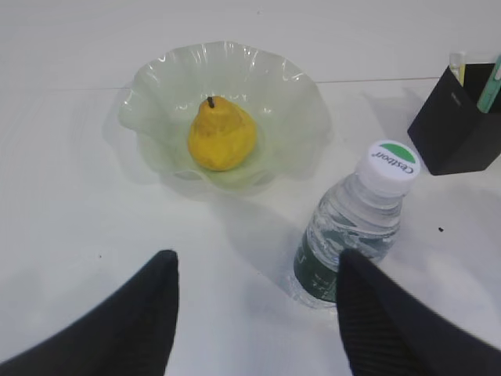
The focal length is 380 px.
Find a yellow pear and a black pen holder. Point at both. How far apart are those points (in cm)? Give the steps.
Yellow pear: pixel (221, 134), depth ≈ 37.2 cm
Black pen holder: pixel (457, 124), depth ≈ 40.2 cm
Difference in the image plane ≈ 24.2 cm
Depth difference = 40.2 − 37.2 = 3.0 cm
Straight-line distance = √(difference in the image plane² + depth difference²) = √(24.2² + 3.0²) = 24.4 cm
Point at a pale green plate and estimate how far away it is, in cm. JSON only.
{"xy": [290, 93], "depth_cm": 45.5}
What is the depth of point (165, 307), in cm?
10.4
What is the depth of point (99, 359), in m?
0.066
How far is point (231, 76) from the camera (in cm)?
47.0
